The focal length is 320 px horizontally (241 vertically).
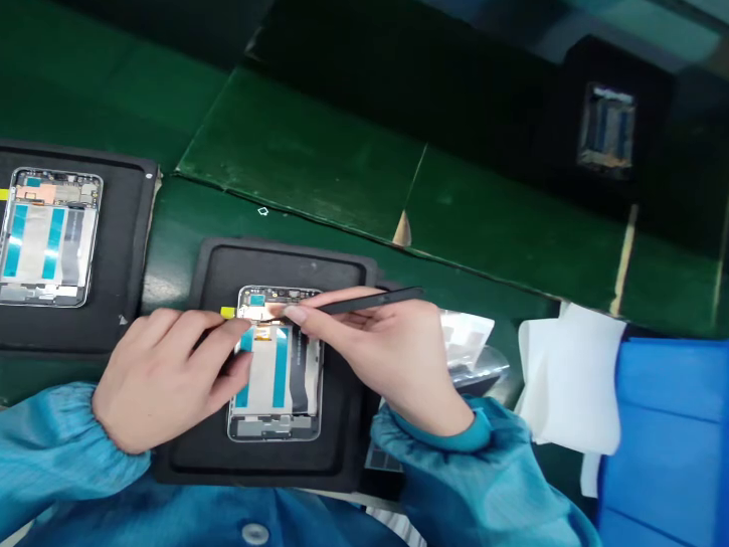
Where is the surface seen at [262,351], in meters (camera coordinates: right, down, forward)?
(-0.078, 0.083, 0.247)

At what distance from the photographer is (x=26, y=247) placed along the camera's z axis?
18.9 centimetres

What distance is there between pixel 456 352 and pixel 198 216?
1.105 feet

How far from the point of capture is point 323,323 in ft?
0.75

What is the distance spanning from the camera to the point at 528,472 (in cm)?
25.7

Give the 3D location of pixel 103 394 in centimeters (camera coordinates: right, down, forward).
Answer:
(-15.7, 10.2, 15.4)

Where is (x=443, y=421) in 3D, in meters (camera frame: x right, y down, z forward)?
(0.045, 0.120, 0.224)

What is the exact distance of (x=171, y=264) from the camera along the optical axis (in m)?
0.27

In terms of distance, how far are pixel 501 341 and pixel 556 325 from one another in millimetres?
64

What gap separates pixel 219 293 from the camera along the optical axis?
0.24 meters

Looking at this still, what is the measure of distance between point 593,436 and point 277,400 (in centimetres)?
41.4

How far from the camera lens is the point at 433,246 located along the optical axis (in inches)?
16.28

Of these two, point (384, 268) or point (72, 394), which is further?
point (384, 268)

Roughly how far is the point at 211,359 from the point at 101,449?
0.306 feet

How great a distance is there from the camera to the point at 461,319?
1.341ft

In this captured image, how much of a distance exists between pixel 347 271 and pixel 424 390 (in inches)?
5.34

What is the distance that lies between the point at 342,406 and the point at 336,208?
9.92 inches

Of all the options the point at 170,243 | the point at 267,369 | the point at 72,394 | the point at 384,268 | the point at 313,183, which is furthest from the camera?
the point at 384,268

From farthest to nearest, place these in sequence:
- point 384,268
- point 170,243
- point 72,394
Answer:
point 384,268, point 170,243, point 72,394

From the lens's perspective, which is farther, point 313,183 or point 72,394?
point 313,183

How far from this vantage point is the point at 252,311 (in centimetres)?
24.7

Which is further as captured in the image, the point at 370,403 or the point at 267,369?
the point at 370,403

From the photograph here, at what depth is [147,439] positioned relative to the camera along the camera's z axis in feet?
0.52
